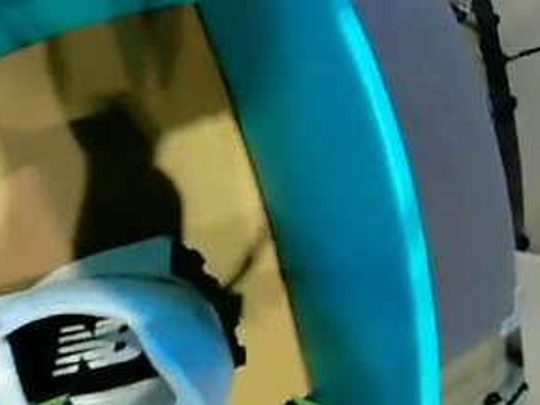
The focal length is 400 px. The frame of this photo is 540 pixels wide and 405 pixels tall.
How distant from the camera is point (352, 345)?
182 mm

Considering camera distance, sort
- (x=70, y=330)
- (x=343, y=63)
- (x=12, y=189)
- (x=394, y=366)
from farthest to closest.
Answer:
(x=12, y=189) → (x=70, y=330) → (x=394, y=366) → (x=343, y=63)

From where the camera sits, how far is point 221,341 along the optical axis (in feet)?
0.480

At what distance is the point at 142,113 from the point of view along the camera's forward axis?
0.228m

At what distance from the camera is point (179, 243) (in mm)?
232

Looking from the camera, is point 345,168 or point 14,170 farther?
point 14,170

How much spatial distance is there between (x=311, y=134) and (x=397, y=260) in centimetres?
6.3

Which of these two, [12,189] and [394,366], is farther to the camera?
[12,189]

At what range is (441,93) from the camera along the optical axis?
307mm

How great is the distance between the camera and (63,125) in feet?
0.697

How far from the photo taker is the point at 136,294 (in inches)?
5.56

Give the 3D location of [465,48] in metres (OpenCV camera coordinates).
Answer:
(0.188, -0.145, 0.320)

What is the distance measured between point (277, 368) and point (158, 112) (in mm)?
183

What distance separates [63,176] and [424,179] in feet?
0.845

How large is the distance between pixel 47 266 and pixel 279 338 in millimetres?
155

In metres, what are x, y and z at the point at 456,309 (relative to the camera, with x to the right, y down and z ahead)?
(0.166, 0.086, 0.312)

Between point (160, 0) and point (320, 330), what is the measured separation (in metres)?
0.221

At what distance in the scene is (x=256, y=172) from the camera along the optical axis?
0.817 feet

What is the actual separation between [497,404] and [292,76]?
1888mm

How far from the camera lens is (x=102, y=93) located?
22.0 cm

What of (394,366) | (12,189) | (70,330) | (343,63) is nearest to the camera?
(343,63)

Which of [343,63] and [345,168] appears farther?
[345,168]

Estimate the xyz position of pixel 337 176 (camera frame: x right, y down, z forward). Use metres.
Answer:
(0.027, -0.011, 0.155)
